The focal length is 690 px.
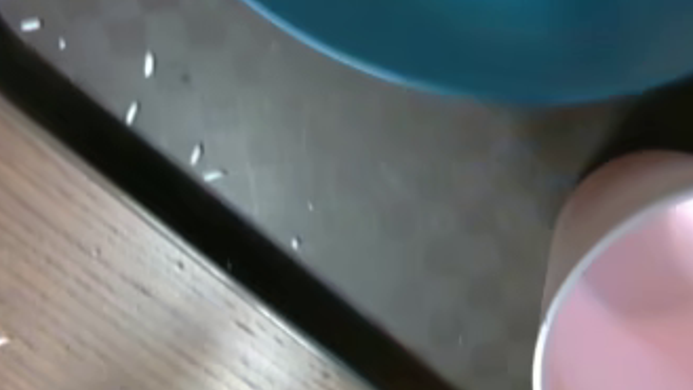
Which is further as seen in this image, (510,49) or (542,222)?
(542,222)

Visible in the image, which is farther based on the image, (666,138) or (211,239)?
(211,239)

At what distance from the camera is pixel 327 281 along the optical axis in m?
0.221

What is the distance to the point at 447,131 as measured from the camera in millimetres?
202

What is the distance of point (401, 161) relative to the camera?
0.207 m

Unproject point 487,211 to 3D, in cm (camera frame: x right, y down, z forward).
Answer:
(4.3, 0.5, 20.5)

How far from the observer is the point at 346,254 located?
8.58 inches

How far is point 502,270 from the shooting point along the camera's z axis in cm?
20.9

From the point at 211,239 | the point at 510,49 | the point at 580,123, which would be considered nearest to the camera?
the point at 510,49

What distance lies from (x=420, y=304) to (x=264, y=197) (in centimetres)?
5.9

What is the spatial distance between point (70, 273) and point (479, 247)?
0.441ft

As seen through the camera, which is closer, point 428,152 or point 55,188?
point 428,152

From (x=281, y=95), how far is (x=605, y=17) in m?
0.096

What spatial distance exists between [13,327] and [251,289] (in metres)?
0.089

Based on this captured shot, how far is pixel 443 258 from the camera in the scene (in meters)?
0.212

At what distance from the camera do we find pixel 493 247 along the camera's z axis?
0.681 feet

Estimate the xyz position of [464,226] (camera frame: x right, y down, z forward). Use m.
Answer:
(0.037, 0.010, 0.208)

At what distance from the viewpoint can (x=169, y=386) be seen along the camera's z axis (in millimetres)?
245

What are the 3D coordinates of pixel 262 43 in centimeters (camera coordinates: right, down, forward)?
(-2.3, -4.4, 20.8)

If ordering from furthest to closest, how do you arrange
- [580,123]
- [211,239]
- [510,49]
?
[211,239] > [580,123] > [510,49]

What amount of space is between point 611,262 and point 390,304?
71 mm

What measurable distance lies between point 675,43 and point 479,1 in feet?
0.183

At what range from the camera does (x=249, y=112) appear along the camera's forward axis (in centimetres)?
21.4
